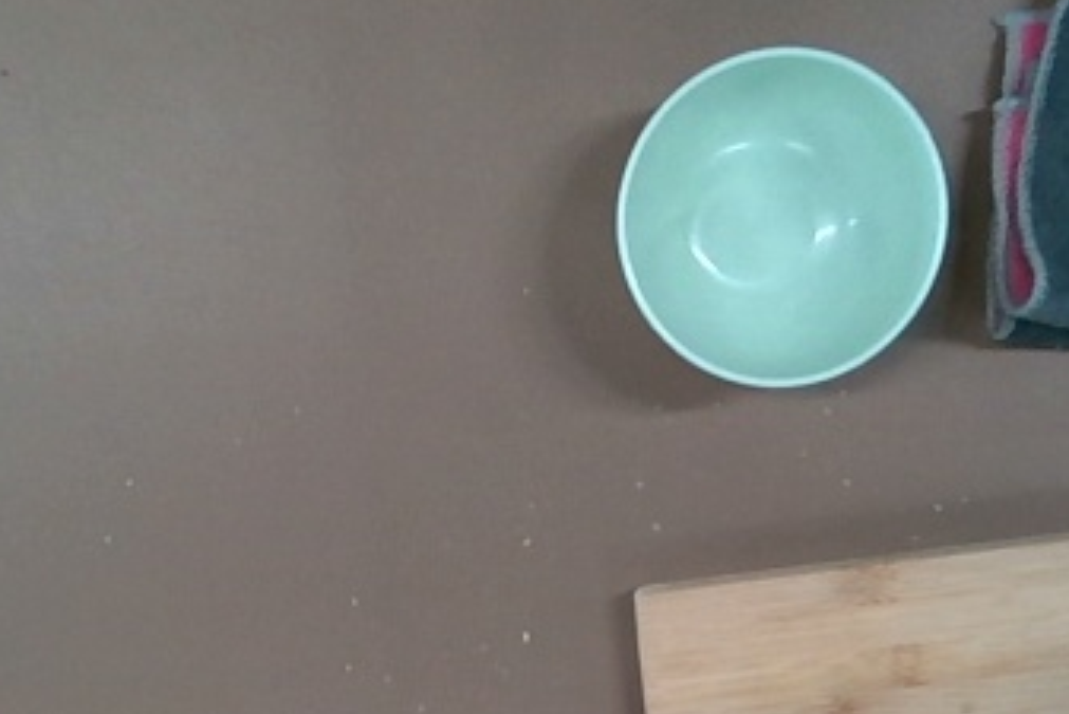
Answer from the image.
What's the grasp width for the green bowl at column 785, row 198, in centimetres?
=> Looks like 11.6 centimetres.
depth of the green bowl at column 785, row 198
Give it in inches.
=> Looks like 18.7 inches.
